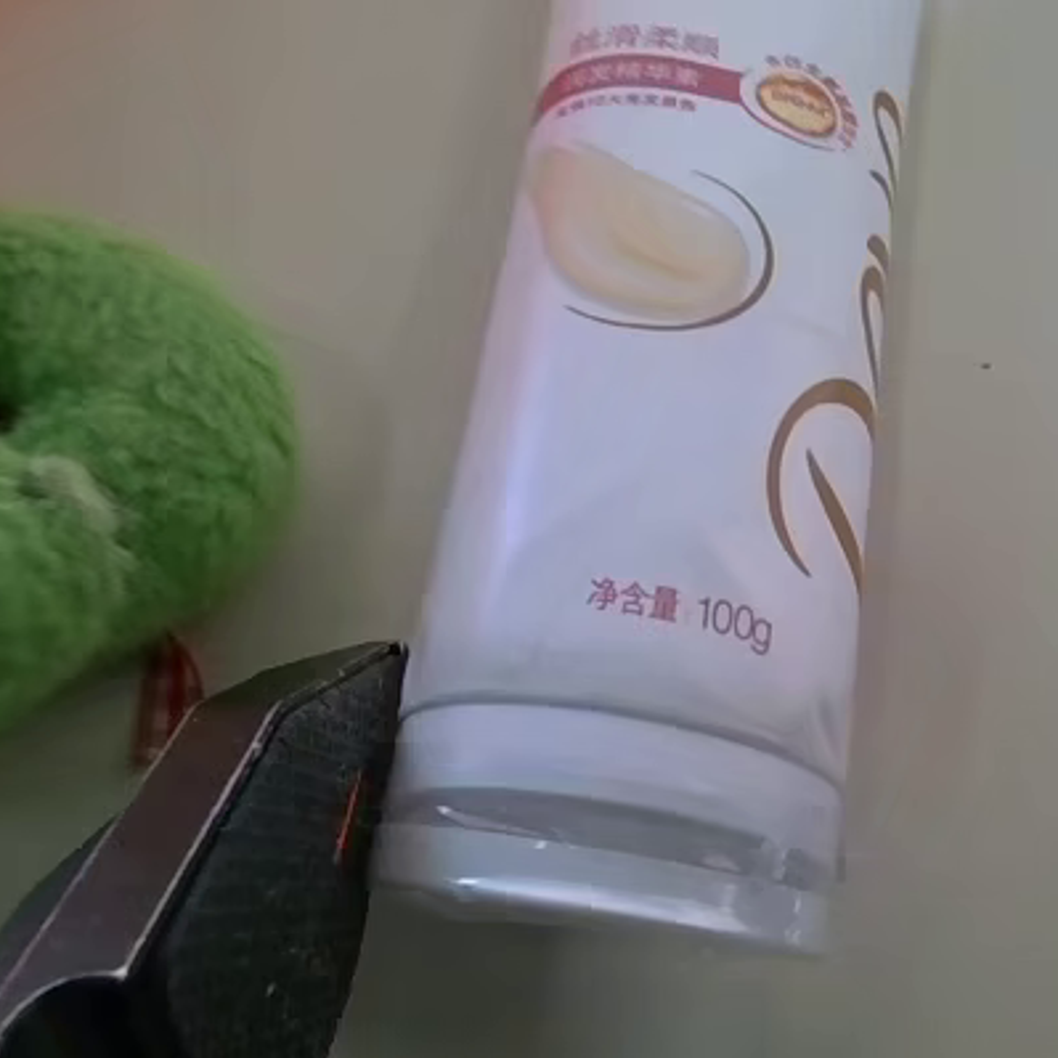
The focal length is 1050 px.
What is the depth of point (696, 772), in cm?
8.5
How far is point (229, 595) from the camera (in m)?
0.115
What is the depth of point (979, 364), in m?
0.148
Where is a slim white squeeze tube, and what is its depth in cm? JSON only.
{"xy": [632, 682], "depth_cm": 8.6}
